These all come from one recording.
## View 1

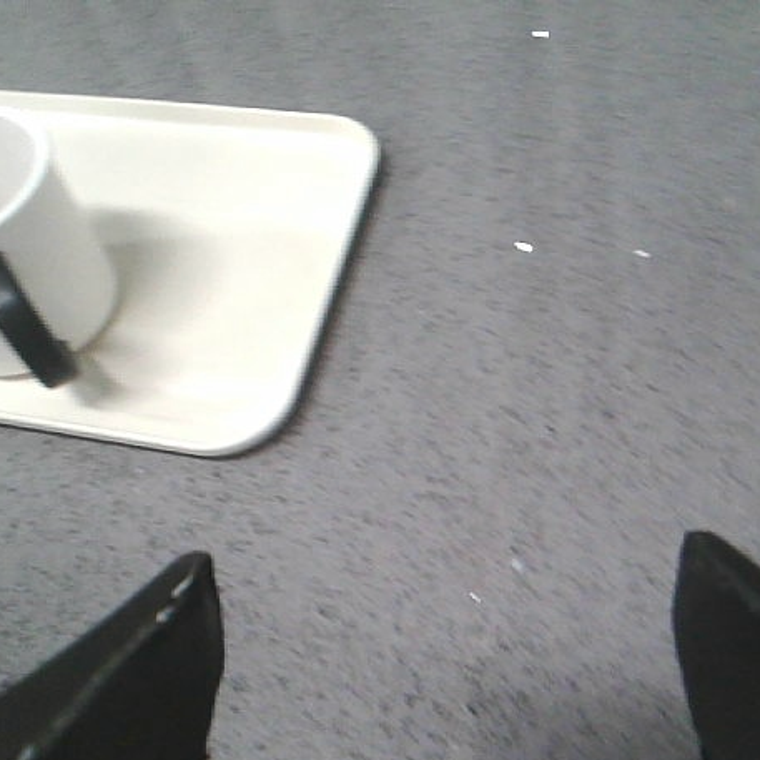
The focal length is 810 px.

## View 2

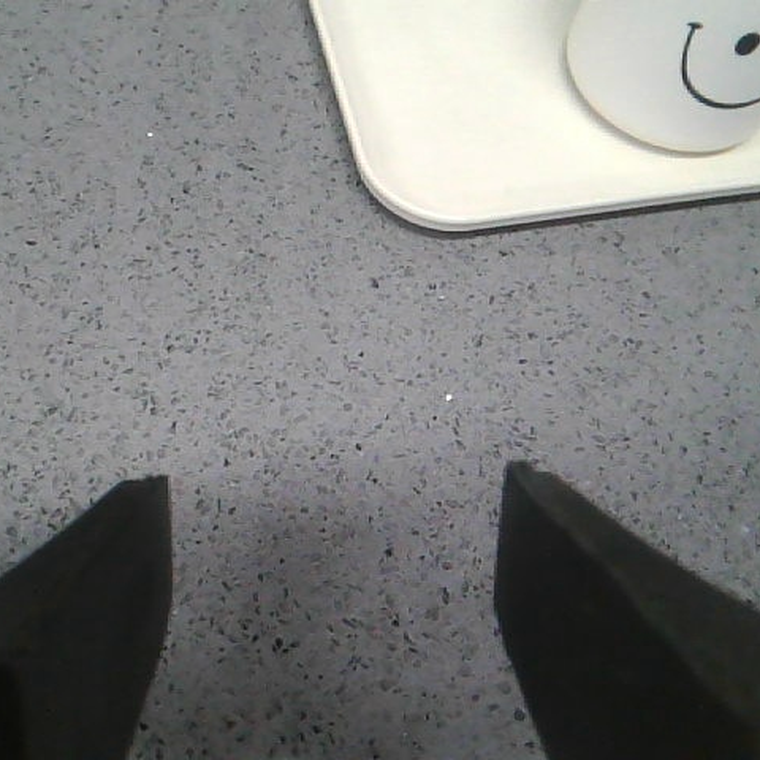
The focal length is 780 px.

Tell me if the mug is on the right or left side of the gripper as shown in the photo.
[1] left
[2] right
[2] right
